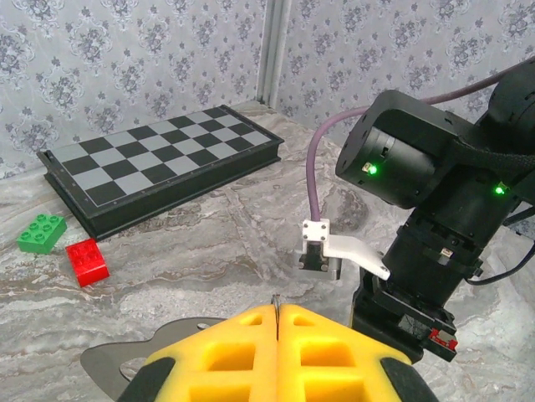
Q1. Suppose the image were accidentally flipped top-to-bottom. On which side of centre would the red block at pixel [84, 255] then be, left or right?
A1. left

Q2. To bring the red block at pixel [84, 255] to the middle of the view, should the viewport pan left or right?
A2. left

Q3. Which side edge of the image, left or right, would the green block at pixel [45, 230] reach if pushed sideways along the longest route out?
A3. right

Q4. Pushing the chessboard at pixel [119, 179] from its left side in the image, would it travel toward the edge or the middle of the photo?
A4. the middle

